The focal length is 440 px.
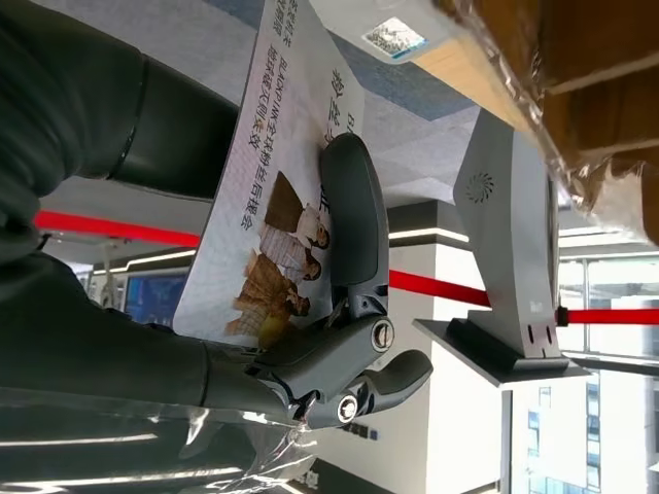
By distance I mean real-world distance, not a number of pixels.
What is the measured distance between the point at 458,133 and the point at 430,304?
1.415m

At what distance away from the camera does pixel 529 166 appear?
1.289 meters

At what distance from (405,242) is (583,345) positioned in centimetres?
167.4

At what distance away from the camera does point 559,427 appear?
3426 millimetres

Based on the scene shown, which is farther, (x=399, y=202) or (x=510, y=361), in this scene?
(x=399, y=202)

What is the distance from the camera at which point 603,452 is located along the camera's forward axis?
3.178m

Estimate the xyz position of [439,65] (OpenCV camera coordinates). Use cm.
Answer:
(6.9, -11.5, 27.7)

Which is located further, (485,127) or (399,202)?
(399,202)

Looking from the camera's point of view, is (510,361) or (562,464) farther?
(562,464)

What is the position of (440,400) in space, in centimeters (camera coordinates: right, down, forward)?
(78.1, 108.4, 307.1)

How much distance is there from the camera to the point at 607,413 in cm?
320.1

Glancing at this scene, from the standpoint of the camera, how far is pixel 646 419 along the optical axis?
3.018m

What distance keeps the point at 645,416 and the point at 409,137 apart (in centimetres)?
268.9

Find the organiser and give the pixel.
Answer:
(654, 61)

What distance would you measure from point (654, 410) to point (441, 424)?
1.512 metres

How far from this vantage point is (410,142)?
2256mm

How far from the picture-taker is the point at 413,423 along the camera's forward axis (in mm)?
3073

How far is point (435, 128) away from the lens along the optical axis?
205.8 cm
